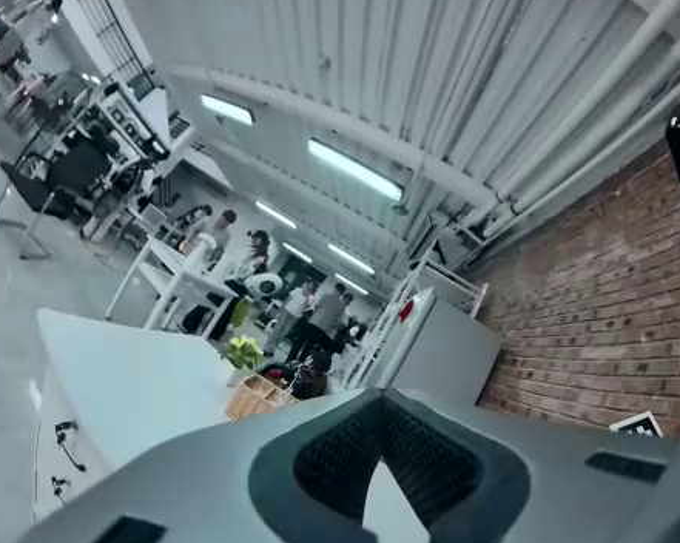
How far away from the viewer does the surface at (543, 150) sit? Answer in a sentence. The camera is separated from the surface at (543, 150) by 38.9 in.
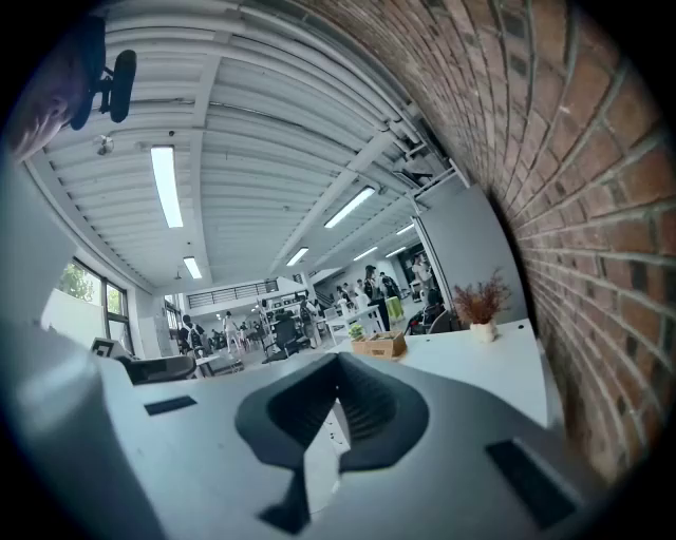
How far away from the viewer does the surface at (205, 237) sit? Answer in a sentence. The camera is separated from the surface at (205, 237) by 99.9 in.
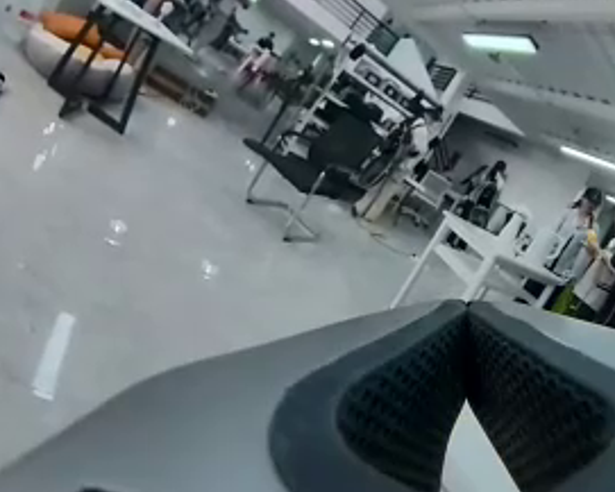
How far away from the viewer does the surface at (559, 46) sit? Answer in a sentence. The camera is separated from the surface at (559, 46) by 100.6 in.
